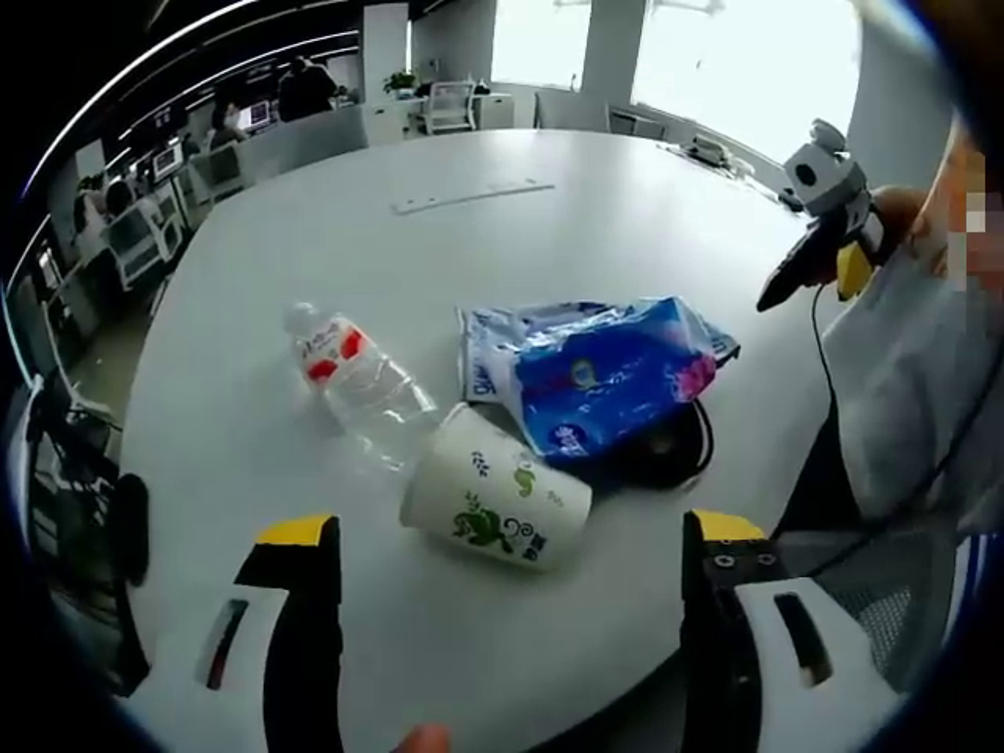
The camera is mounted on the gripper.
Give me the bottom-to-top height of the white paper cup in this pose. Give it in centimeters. 6.5 cm
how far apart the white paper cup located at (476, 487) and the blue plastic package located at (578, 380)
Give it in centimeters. 8.5 cm
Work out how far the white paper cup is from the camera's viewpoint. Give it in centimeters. 14.1 cm
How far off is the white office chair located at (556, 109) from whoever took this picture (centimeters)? 116.8 cm
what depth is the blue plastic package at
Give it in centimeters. 18.8 cm
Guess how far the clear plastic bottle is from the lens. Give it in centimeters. 18.5 cm
